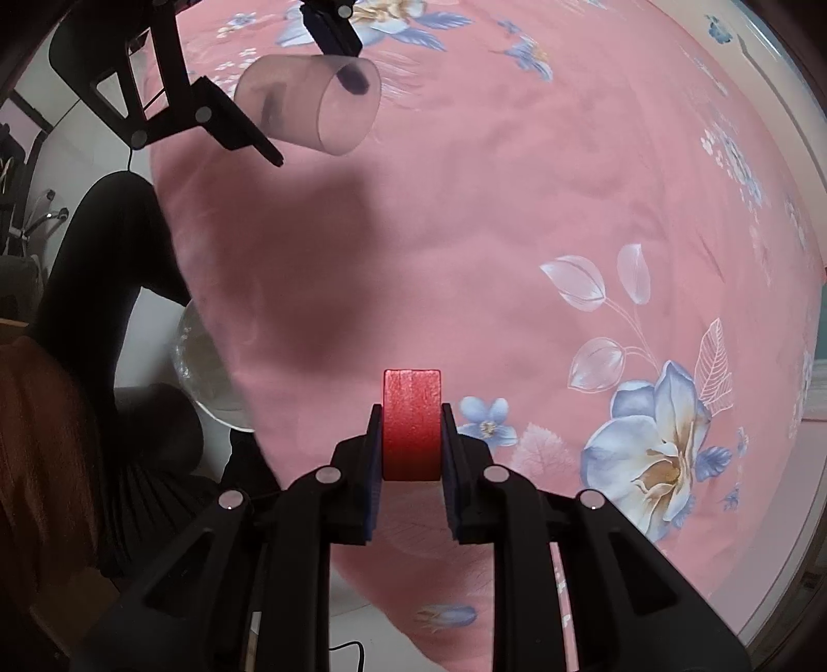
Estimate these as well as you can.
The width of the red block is 20 mm.
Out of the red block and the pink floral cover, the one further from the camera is the pink floral cover.
